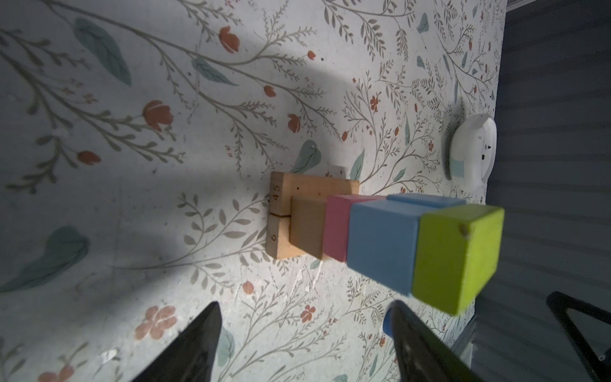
Of the pair pixel (x=470, y=322) and pixel (x=164, y=207), the one farther out is pixel (x=470, y=322).
Of the pair pixel (x=300, y=72) and pixel (x=243, y=13), the one farther out is pixel (x=300, y=72).
Of the pair pixel (x=470, y=133) and pixel (x=516, y=68), the one farther out is pixel (x=516, y=68).
Looking through the camera, pixel (x=560, y=93) is about 0.45 m away.
The distance separating pixel (x=516, y=68) and pixel (x=300, y=72) is roughly 0.64 m.
The Euclidean distance from pixel (x=470, y=133) to pixel (x=243, y=13) measures 0.31 m.
